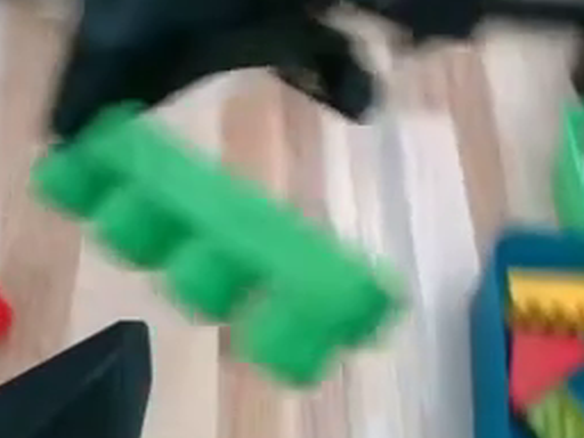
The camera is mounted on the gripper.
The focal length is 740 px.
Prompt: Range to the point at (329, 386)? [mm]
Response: It's roughly 442 mm from the lens.

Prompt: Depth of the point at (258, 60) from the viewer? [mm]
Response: 247 mm or so.

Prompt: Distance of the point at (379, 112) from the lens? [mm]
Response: I'd estimate 556 mm.

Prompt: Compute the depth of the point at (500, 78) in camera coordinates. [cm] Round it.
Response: 59 cm from the camera.

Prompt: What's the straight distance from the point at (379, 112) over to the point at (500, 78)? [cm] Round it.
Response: approx 11 cm

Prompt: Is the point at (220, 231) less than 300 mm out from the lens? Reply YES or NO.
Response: YES

